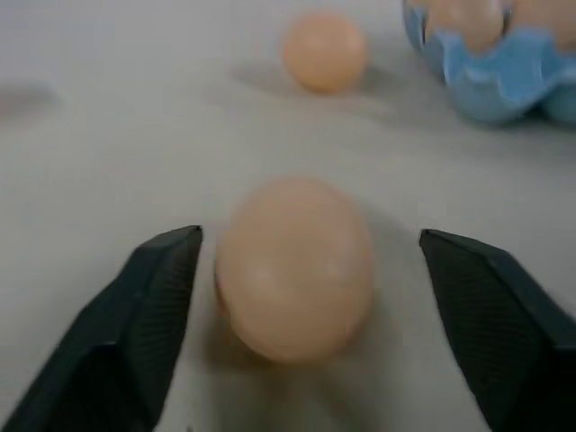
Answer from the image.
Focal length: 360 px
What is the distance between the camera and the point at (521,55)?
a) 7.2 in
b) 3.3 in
a

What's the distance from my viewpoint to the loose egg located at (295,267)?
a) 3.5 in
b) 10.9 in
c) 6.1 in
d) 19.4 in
a

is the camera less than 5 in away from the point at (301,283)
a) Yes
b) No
a

